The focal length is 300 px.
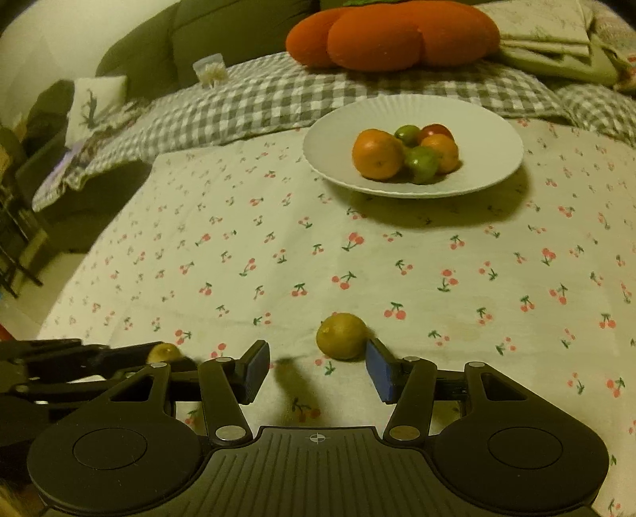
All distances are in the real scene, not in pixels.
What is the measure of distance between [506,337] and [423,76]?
14.20 inches

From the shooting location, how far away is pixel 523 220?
0.193 metres

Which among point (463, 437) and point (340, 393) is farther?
point (340, 393)

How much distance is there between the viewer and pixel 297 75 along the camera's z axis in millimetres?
384

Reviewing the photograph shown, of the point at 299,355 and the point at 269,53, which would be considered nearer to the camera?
the point at 299,355

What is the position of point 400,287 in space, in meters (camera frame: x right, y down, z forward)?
(0.052, 0.008, 0.187)

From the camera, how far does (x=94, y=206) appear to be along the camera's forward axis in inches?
26.27

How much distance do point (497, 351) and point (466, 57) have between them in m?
0.373

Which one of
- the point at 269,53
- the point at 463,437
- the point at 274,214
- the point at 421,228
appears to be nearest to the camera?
the point at 463,437

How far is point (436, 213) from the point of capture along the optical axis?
0.216 m

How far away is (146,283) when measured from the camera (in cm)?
25.4

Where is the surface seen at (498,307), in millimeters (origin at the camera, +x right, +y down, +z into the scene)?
(109, 19, 156)

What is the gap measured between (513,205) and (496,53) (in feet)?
1.349

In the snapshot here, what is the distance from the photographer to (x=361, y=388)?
0.494ft

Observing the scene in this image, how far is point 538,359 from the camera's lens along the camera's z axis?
12.8 centimetres

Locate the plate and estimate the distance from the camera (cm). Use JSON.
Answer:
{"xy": [496, 131], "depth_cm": 22.7}

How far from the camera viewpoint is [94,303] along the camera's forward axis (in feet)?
0.853

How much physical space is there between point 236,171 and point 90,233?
0.838 meters
